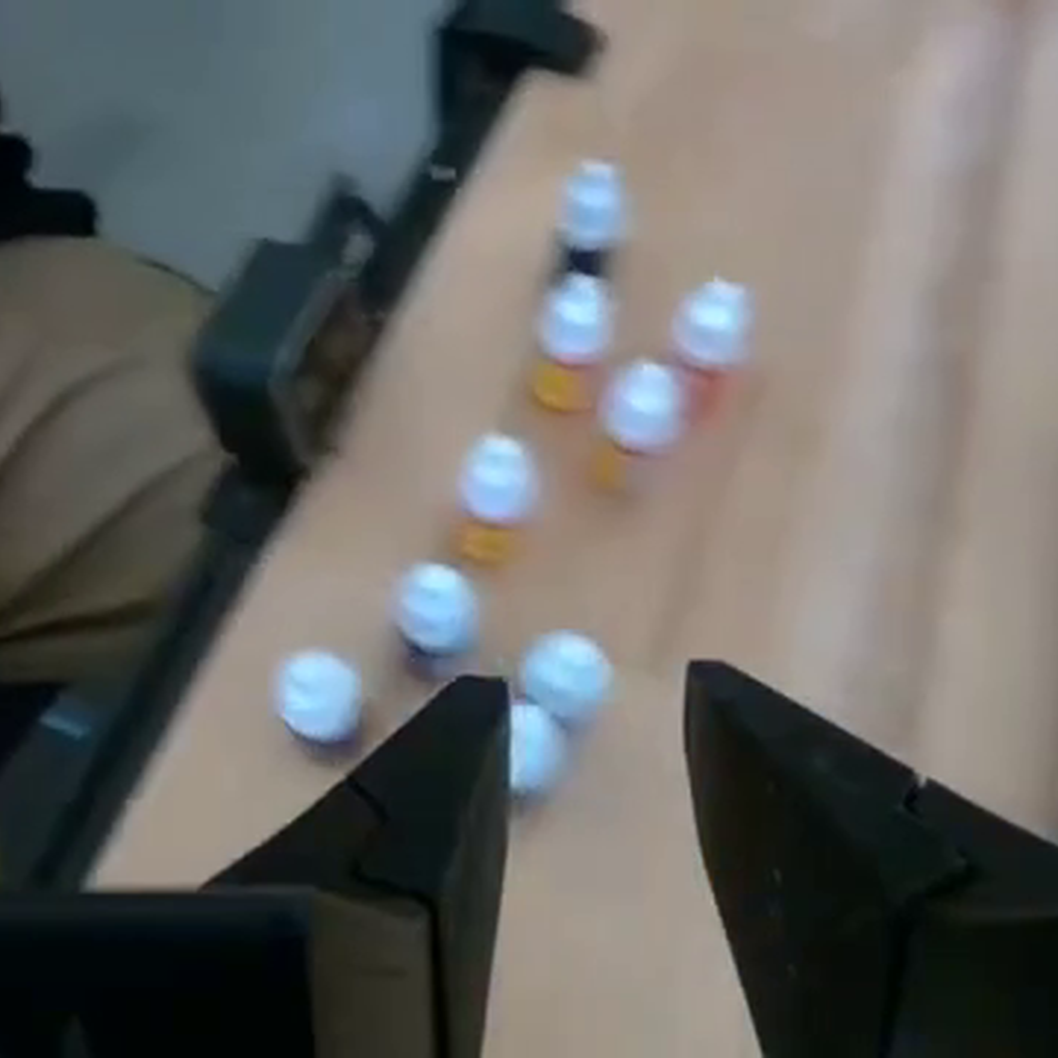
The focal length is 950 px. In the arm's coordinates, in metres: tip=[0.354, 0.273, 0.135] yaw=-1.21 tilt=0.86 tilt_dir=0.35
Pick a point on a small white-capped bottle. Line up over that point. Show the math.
Small white-capped bottle: pixel (577, 310)
Where the gripper would land: (542, 887)
Offset right in the image ≈ 0.009 m
Offset up in the image ≈ 0.143 m
Image right, in the arm's axes = (cos(yaw), sin(yaw)) = (cos(-1.21), sin(-1.21)) = (0.353, -0.936)
Image up, in the arm's axes = (-sin(yaw), cos(yaw)) = (0.936, 0.353)
Move = offset right * image right + offset up * image up = 0.009 * (0.353, -0.936) + 0.143 * (0.936, 0.353) = (0.137, 0.042) m
New position = tip + move = (0.354, 0.273) + (0.137, 0.042) = (0.491, 0.315) m
Length of the move = sqrt(0.137^2 + 0.042^2) = 0.143 m
Lined up to begin with (within 0.02 m)? 0.143 >= 0.02, so no
